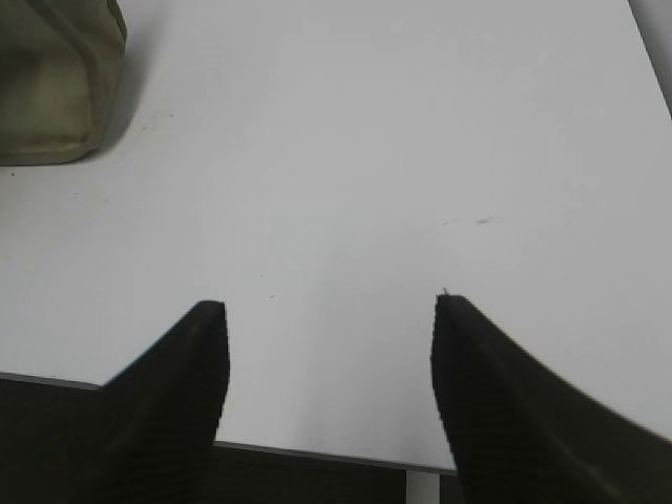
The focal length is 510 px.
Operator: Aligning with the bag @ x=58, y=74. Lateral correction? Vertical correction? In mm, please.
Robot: left by 192 millimetres, up by 23 millimetres
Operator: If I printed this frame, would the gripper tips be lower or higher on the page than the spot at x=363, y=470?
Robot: higher
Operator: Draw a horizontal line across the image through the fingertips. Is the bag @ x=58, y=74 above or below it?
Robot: above
